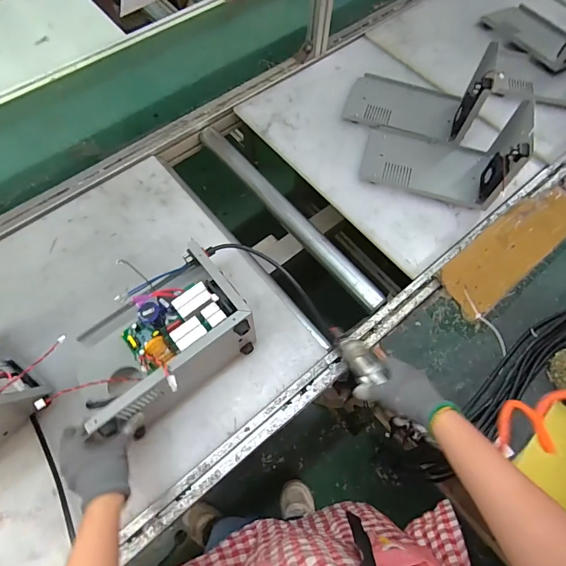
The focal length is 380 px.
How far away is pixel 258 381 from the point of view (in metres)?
0.665

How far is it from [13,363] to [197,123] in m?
0.640

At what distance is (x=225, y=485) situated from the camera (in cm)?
121.5

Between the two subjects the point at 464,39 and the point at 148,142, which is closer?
the point at 148,142

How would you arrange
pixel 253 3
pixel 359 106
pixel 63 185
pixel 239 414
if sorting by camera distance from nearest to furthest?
1. pixel 239 414
2. pixel 63 185
3. pixel 359 106
4. pixel 253 3

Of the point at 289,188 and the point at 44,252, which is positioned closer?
the point at 44,252

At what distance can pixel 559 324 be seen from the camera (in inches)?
28.23

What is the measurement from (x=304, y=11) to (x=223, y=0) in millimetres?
252

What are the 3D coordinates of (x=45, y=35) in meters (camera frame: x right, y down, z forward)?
(-0.626, -0.653, 1.008)

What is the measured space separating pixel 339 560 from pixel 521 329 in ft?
1.695

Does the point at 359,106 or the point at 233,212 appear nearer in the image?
the point at 359,106

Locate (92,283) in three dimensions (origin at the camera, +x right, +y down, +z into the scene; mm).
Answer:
(-365, 2, 733)

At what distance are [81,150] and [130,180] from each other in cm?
14.6

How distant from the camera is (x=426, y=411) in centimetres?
50.9

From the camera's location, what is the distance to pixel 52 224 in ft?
2.565

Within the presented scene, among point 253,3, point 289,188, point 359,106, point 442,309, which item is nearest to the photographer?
point 442,309

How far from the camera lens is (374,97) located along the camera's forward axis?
0.931 metres

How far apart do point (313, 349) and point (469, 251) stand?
0.384 m

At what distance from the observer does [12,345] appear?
0.660 meters

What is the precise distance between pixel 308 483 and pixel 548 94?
132.0 centimetres

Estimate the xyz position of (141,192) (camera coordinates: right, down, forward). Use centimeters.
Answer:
(-30.6, -19.6, 82.6)

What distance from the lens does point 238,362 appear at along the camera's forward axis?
2.194ft

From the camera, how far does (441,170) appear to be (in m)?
0.854
